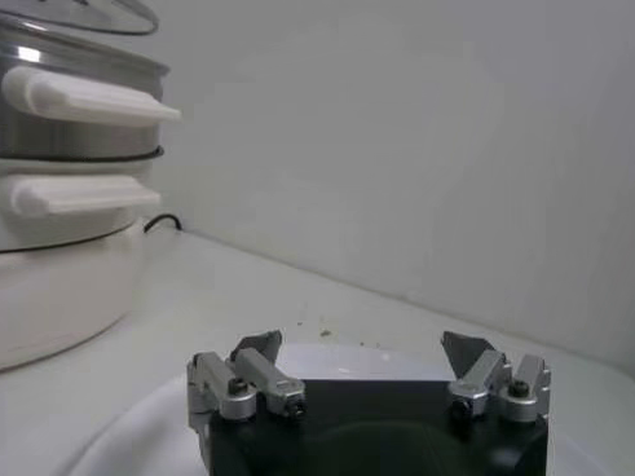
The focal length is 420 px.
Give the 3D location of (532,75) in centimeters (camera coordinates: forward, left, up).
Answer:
(45.2, -23.7, 17.9)

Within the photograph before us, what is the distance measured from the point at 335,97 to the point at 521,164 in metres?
0.244

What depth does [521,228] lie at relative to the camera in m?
0.484

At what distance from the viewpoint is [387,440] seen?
0.130 m

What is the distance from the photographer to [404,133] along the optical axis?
0.518 metres

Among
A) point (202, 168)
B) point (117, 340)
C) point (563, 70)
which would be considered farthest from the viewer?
point (202, 168)

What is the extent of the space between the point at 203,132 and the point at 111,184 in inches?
14.07

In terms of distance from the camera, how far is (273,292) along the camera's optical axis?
19.87 inches

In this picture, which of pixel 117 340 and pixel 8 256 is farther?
pixel 117 340

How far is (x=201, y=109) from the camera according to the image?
621mm

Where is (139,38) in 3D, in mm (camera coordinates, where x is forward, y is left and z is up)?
(640, 262, 295)

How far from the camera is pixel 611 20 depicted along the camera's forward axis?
416 mm

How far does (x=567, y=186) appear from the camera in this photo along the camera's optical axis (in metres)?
0.458

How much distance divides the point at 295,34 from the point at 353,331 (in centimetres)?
38.6

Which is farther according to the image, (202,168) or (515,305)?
(202,168)

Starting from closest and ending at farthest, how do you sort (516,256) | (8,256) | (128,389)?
(8,256) < (128,389) < (516,256)

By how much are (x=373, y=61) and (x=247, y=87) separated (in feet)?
0.589

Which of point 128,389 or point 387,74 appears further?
point 387,74

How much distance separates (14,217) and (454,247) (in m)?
0.435

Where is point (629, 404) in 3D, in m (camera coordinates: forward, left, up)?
(0.404, -0.314, -0.167)

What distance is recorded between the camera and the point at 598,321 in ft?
1.547

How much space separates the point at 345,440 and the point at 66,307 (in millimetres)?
257

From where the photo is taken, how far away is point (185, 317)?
41.7cm
